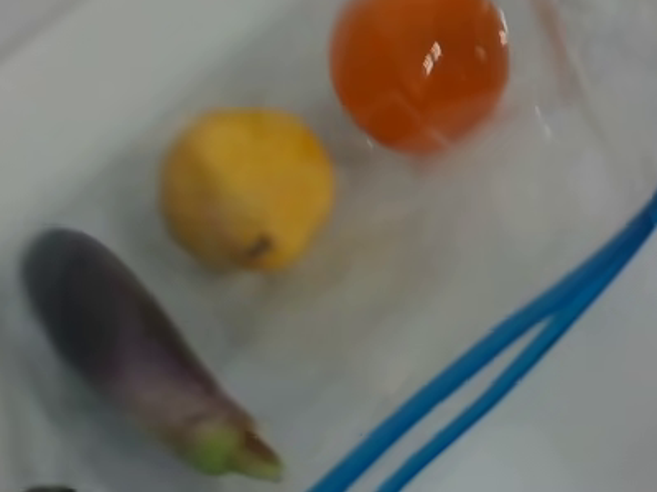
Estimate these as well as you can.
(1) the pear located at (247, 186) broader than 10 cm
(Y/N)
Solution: N
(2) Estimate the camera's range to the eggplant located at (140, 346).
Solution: 38.7 cm
